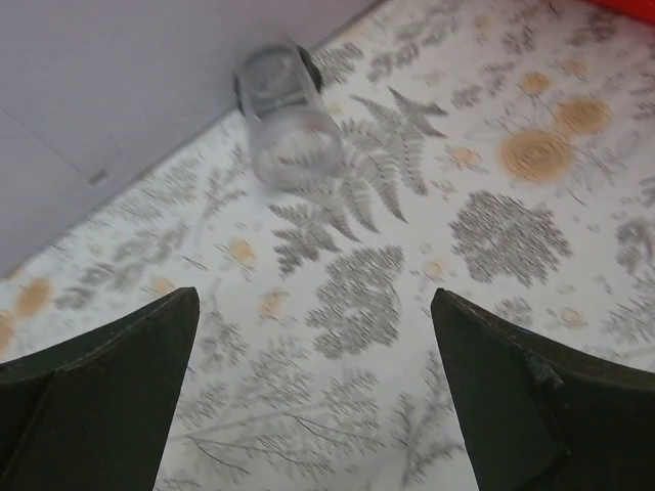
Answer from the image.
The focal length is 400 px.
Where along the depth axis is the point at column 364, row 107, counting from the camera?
Approx. 28.8 cm
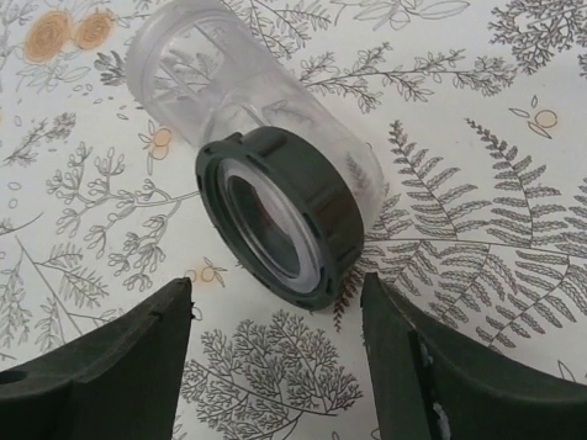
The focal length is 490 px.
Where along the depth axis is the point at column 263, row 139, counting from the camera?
Approx. 15.5 cm
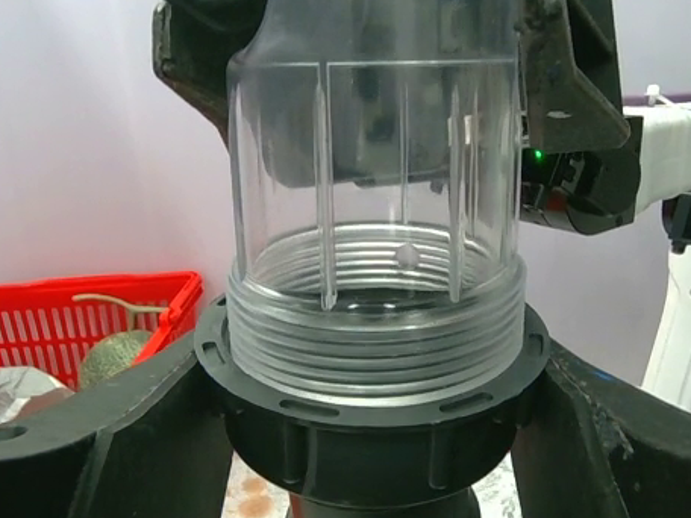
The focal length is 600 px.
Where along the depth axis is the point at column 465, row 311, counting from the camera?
Approx. 9.3 cm
